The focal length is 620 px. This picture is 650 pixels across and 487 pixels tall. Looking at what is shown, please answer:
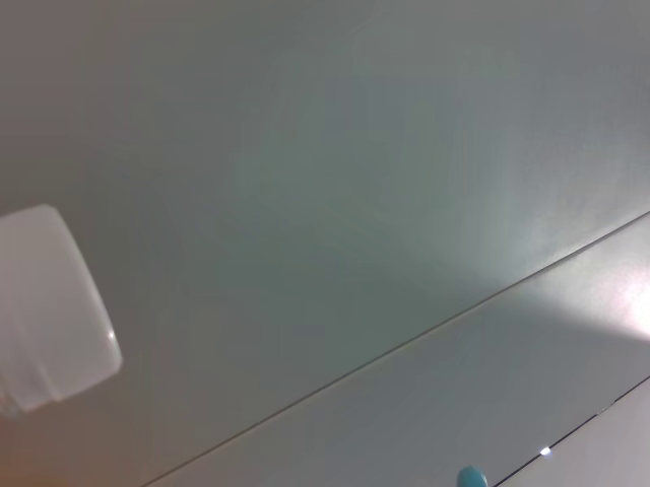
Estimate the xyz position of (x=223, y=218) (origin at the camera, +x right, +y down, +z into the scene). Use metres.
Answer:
(-0.068, -0.020, 0.444)

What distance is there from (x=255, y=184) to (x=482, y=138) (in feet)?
0.74

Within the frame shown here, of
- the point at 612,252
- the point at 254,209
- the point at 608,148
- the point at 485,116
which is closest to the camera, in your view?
the point at 254,209

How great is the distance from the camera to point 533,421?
898 mm

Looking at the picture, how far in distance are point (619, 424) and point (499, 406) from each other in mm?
326

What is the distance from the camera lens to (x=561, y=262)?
73.2cm

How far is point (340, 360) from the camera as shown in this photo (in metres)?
0.59

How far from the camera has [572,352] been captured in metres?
0.86

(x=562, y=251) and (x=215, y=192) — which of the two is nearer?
(x=215, y=192)

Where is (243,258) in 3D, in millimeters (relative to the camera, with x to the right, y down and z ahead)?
(-57, 9, 470)

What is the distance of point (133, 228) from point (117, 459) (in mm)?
206

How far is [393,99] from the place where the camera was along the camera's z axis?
477 mm

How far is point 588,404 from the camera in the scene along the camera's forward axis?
0.98 metres

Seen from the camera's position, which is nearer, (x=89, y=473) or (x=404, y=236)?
(x=89, y=473)

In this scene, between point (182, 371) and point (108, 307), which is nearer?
point (108, 307)

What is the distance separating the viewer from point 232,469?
1.904ft

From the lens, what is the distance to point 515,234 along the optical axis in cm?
65.2

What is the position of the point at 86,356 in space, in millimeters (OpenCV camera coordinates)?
(-39, 19, 105)

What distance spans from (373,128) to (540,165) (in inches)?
8.94

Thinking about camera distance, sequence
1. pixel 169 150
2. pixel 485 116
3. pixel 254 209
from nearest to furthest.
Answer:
pixel 169 150, pixel 254 209, pixel 485 116

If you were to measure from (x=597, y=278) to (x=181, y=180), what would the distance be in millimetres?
599

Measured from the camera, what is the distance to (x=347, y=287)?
1.799 feet

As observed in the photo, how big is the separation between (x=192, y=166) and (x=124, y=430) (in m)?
0.22
